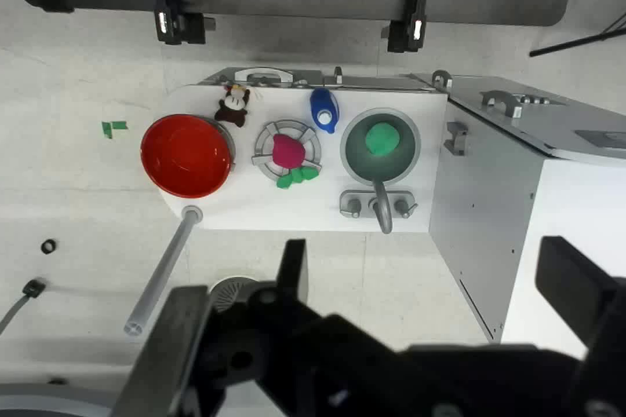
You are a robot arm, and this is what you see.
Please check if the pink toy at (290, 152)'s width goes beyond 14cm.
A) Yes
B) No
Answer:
B
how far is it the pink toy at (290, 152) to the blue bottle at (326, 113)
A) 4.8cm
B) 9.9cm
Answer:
B
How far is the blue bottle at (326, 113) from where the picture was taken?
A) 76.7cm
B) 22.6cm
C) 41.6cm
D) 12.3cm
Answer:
A
